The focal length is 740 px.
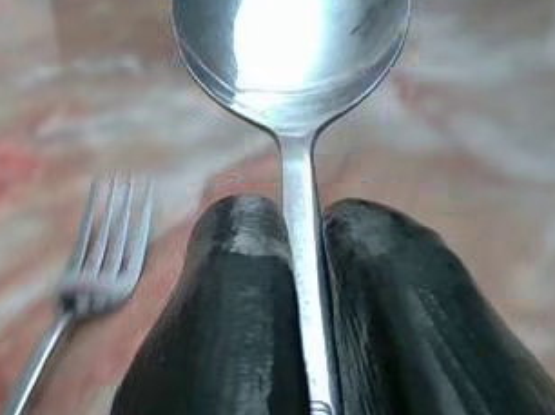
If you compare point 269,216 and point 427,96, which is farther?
point 427,96

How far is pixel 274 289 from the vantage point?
2.81 inches

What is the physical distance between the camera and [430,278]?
0.073 meters

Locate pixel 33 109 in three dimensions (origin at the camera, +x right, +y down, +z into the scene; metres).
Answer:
(-0.108, -0.043, 0.314)

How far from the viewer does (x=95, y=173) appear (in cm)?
26.3

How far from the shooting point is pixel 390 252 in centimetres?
7.7

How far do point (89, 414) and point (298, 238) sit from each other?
0.088 m

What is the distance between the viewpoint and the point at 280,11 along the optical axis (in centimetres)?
12.9

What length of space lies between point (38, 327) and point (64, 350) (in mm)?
13

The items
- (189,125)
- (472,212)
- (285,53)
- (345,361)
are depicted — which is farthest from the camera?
(189,125)

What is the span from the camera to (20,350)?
184 mm

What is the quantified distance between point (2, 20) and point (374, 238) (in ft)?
1.294

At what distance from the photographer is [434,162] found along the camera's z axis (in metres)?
0.261

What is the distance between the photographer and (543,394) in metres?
0.063

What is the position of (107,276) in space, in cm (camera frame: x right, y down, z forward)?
(-4.9, 2.0, 20.5)

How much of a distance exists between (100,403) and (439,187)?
134 millimetres

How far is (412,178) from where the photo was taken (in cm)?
25.3

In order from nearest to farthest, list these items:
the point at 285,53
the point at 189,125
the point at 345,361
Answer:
1. the point at 345,361
2. the point at 285,53
3. the point at 189,125

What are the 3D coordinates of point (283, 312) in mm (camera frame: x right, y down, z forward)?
(0, 10, 68)

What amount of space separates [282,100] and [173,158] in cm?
14.8

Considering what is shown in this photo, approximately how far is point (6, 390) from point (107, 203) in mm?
79

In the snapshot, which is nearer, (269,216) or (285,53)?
(269,216)
